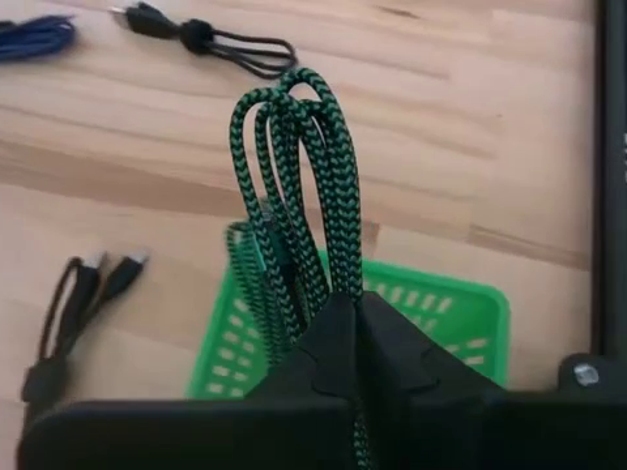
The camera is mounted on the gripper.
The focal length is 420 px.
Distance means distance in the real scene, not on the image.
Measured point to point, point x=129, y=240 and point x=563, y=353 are 242 mm apart.
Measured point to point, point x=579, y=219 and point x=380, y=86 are 145 mm apart.
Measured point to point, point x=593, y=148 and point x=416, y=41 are 134 mm apart.
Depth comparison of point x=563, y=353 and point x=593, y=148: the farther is point x=593, y=148.
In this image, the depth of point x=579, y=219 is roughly 244 mm.
